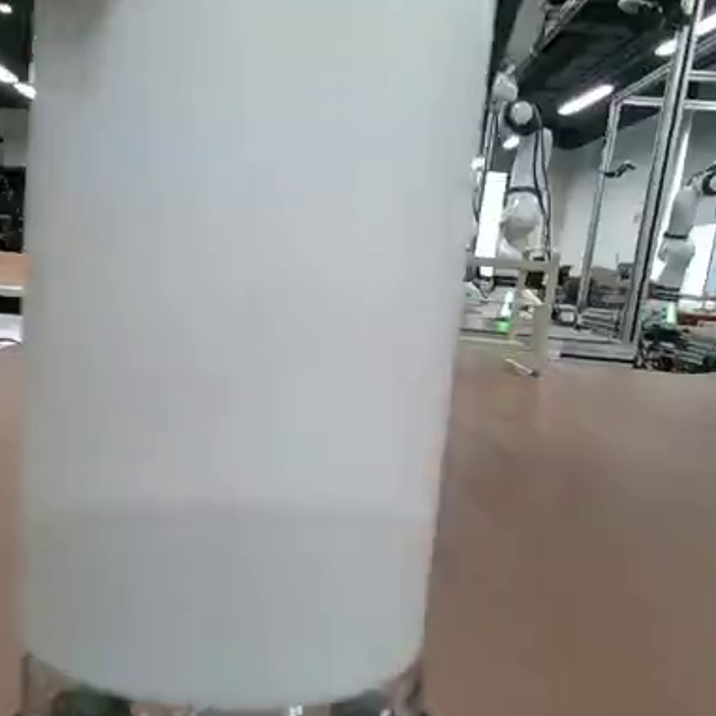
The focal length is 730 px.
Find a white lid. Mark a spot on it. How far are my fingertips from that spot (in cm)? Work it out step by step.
Where the fingertips would meet: pixel (239, 679), depth: about 15.6 cm
White lid: pixel (247, 320), depth: about 7.7 cm
Forward = object depth - fingertip depth = 7.7 - 15.6 = -7.9 cm
Right of the fingertips: about 0.5 cm
Down from the fingertips: about -6.4 cm
Distance = sqrt(forward^2 + right^2 + down^2) = sqrt((-7.9)^2 + 0.5^2 + (-6.4)^2) = 10.2 cm
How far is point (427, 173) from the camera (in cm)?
8.0
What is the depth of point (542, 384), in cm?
97.2
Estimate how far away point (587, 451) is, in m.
0.589
